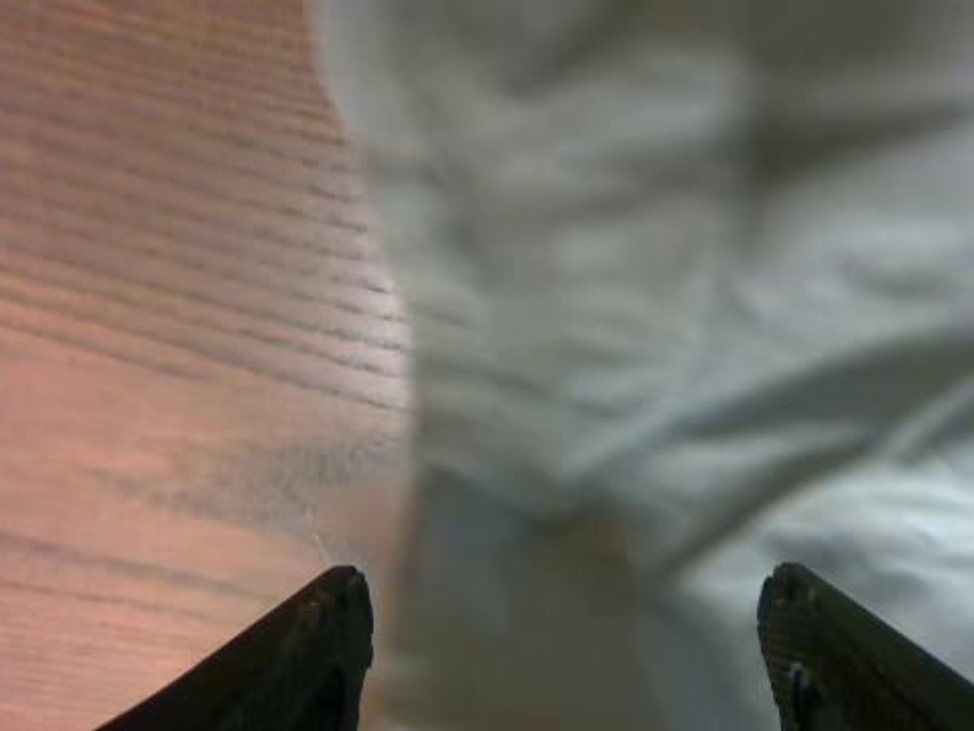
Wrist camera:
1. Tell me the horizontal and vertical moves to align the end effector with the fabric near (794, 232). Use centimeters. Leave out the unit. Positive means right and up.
(+5.0, +3.6)
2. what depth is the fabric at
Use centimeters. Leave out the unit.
14.2
